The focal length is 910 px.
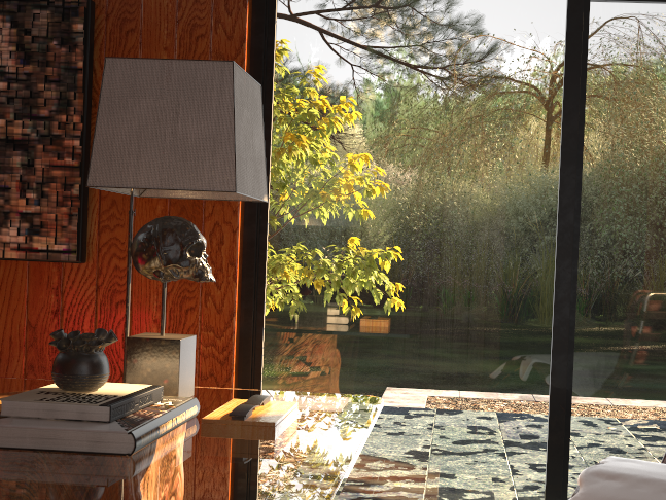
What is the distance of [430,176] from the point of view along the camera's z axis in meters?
3.07

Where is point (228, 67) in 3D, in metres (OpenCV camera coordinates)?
(-0.22, -0.38, 1.93)

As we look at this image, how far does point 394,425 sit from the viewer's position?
3.08 meters

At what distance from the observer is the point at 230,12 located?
3.08 metres

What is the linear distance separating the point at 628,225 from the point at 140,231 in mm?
1721

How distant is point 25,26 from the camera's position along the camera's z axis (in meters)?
3.10

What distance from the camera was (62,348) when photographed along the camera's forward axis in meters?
1.67

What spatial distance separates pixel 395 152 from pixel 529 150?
45 cm

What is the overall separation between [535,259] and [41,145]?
1.68 meters

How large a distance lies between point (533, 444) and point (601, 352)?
0.39 m

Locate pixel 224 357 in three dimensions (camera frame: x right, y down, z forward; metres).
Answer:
(-0.36, 0.36, 3.08)

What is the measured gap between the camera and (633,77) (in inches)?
119

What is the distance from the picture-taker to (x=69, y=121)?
310 cm

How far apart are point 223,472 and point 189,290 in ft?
5.70

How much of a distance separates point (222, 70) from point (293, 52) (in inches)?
49.1

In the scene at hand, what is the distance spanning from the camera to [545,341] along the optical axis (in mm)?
3013

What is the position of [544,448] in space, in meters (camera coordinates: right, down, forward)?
(0.71, 0.67, 3.01)

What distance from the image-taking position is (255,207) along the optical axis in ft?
10.3
